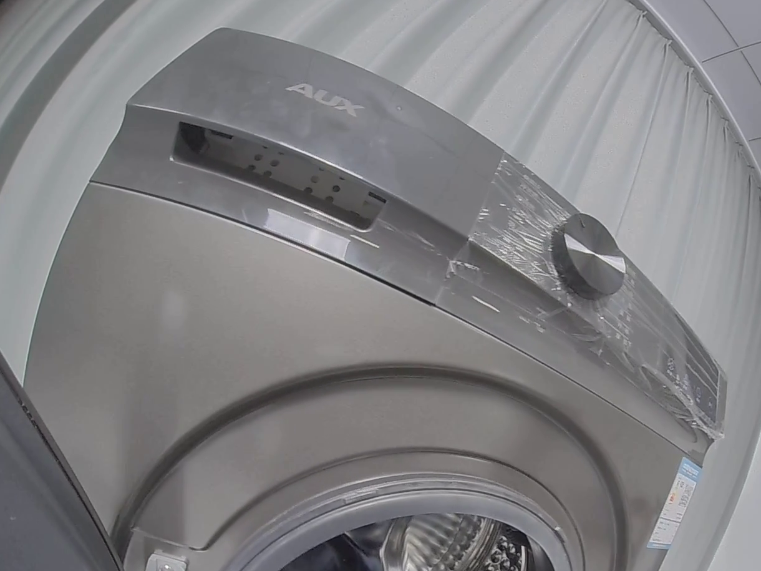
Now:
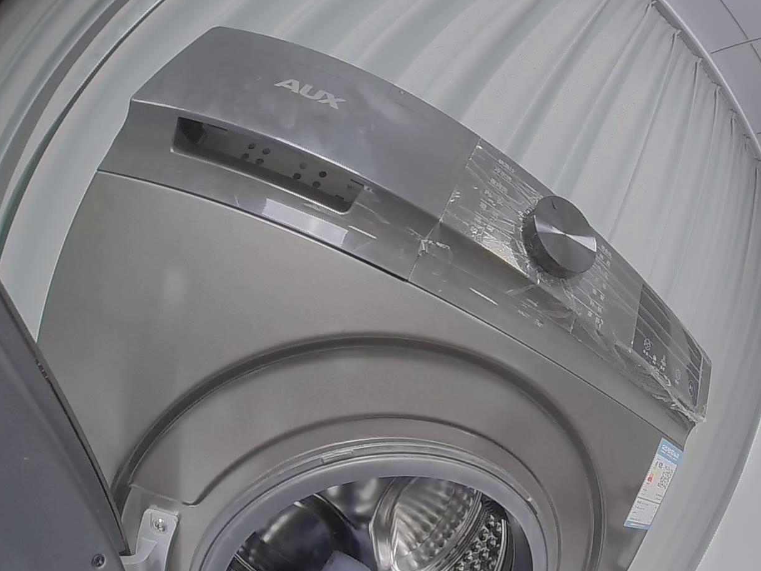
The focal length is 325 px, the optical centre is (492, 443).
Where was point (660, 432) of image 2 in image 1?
[682, 452]
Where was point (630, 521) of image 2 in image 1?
[653, 542]
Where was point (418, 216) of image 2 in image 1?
[445, 235]
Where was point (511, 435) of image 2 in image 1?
[539, 464]
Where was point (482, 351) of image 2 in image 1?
[512, 379]
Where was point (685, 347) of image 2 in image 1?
[705, 365]
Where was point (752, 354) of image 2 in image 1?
[753, 360]
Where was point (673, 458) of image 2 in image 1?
[693, 476]
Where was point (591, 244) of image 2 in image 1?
[619, 264]
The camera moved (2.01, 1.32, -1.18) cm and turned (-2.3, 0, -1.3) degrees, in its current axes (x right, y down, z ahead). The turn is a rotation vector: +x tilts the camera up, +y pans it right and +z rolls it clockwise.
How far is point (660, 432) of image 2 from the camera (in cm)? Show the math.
Match in image 1: (682, 452)
Lens distortion: too large to triangulate
Depth by eye ≈ 33.8 cm
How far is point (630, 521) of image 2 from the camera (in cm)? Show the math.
Match in image 1: (653, 542)
Lens distortion: too large to triangulate
Depth by eye ≈ 36.1 cm
